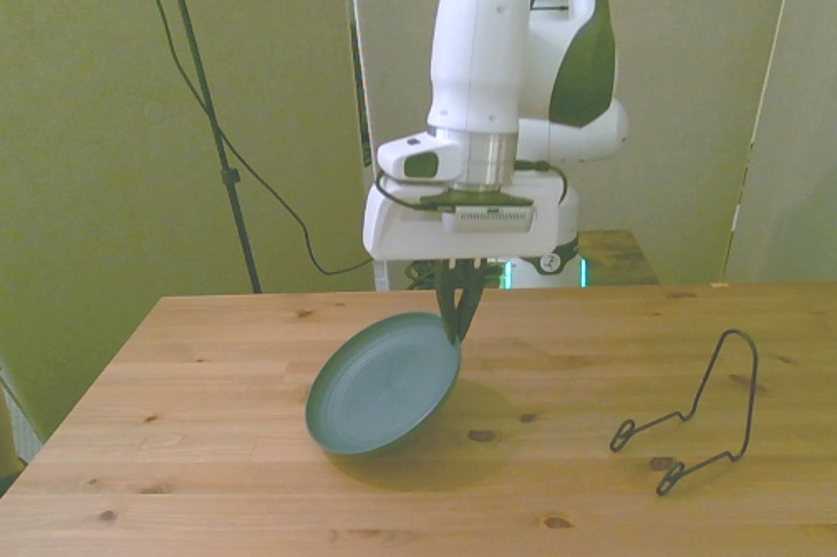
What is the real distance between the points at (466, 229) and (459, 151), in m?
0.08
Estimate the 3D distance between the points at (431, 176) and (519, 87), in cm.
11.1
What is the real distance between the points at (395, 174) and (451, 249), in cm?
9.9
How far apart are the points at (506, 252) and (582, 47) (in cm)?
20.6
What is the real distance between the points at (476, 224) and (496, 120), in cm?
10.4
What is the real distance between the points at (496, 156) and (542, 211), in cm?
9.2
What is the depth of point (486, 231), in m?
0.65
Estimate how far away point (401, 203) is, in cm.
60.8
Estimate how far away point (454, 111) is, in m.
0.58
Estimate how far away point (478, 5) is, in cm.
54.0
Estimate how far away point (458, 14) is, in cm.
54.7
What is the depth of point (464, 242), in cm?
64.6
